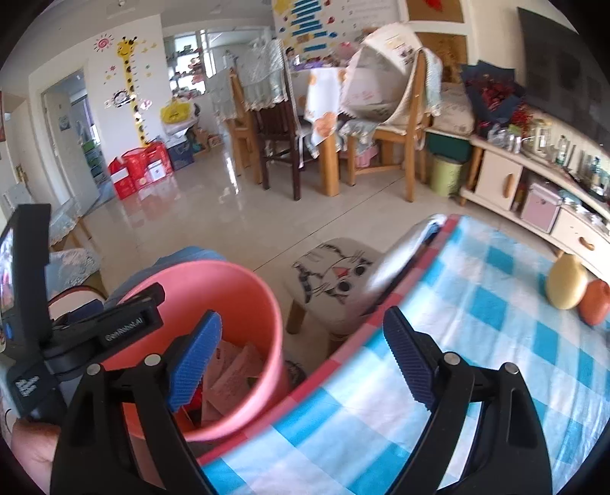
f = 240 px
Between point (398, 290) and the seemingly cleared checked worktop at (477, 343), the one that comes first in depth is the seemingly cleared checked worktop at (477, 343).
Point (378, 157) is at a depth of 176.5 cm.
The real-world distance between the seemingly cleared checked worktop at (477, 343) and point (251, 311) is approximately 26.7 cm.
